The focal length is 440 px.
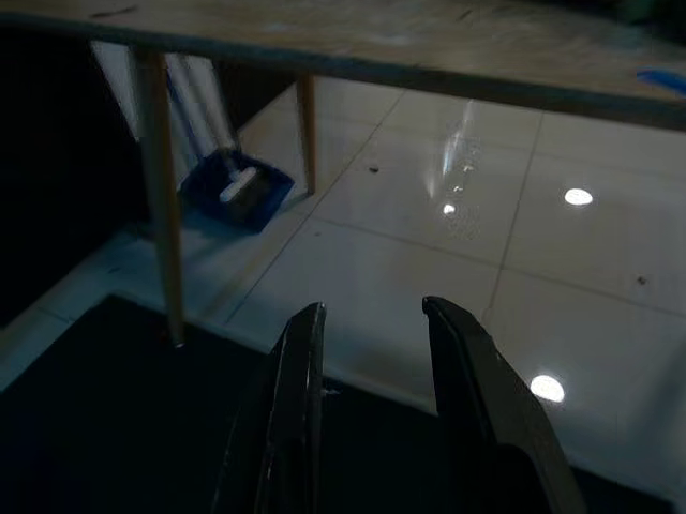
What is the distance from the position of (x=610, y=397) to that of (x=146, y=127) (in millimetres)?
952

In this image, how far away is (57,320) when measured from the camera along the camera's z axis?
1.09 metres

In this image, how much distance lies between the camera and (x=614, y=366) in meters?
0.88

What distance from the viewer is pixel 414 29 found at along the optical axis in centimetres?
37.7

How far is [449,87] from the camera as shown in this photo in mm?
326

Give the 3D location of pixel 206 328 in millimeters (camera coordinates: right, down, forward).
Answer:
(-319, 179, 1025)

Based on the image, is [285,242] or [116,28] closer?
[116,28]

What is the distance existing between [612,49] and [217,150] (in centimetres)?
118.6

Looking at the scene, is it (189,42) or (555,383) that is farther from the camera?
(555,383)

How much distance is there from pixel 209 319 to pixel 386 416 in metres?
0.48

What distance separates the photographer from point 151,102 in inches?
24.19

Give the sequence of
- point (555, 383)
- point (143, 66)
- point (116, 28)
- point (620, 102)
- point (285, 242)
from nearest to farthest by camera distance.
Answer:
point (620, 102) < point (116, 28) < point (143, 66) < point (555, 383) < point (285, 242)

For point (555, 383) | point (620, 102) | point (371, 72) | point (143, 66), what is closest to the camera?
point (620, 102)

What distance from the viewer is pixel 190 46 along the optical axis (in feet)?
1.38

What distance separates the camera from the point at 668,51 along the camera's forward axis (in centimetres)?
30.7

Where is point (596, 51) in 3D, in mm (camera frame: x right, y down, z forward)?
(186, -146, 317)

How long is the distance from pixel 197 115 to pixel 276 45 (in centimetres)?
95.0

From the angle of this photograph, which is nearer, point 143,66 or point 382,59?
point 382,59

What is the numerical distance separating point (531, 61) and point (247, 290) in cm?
89.8

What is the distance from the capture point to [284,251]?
1.18 metres

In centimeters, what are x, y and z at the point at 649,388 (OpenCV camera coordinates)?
(59.7, 26.5, 84.7)

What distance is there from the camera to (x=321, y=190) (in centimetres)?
135.3

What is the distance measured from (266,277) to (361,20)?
80.3 centimetres
